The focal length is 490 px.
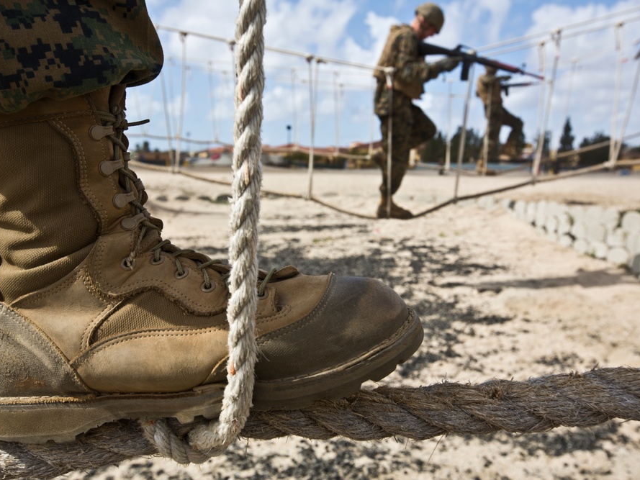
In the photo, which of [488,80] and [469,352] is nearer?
[469,352]

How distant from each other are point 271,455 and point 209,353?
1444mm

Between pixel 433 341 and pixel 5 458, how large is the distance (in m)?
2.69

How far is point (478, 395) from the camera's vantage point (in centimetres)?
90

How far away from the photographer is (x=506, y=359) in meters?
2.94

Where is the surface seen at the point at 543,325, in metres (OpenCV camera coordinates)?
(1.61, 0.62, 3.47)

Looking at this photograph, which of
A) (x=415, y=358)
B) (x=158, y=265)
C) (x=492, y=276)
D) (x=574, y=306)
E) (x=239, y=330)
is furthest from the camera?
(x=492, y=276)

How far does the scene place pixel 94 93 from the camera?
0.76 metres

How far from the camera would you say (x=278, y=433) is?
0.83 metres

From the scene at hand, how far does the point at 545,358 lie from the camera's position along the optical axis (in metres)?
2.93

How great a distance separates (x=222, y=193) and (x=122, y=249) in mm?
10518

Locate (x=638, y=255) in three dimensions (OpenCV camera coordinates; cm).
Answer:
(292, 14, 439)

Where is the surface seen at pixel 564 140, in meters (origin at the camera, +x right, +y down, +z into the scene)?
(12.50, -5.09, 24.66)

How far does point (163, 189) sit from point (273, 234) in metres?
4.59

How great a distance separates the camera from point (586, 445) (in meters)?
2.10

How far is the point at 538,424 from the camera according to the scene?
34.7 inches

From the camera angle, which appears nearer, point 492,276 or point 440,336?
point 440,336

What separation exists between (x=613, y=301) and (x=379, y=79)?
2.79 meters

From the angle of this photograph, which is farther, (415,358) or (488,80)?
(488,80)

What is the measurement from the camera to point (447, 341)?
3.19 m

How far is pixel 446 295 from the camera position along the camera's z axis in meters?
4.23

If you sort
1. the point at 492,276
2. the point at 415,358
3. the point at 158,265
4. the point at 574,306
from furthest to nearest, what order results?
1. the point at 492,276
2. the point at 574,306
3. the point at 415,358
4. the point at 158,265

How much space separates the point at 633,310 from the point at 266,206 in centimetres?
723
